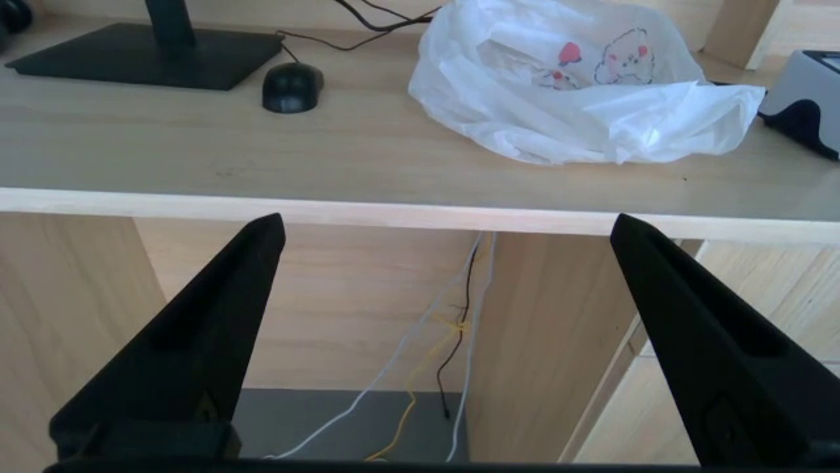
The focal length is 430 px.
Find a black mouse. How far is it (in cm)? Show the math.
Location: (292, 87)
Opposite edges: (263, 87), (322, 87)
Size in pixels = 322 - 263 = 59 px
Actual size ≈ 5.5 cm
Distance = focal length * actual size / size in pixels = 430 * 5.5 / 59 = 40.1 cm
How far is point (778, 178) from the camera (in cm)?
33.3
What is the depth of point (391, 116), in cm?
39.8
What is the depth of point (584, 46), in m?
0.50
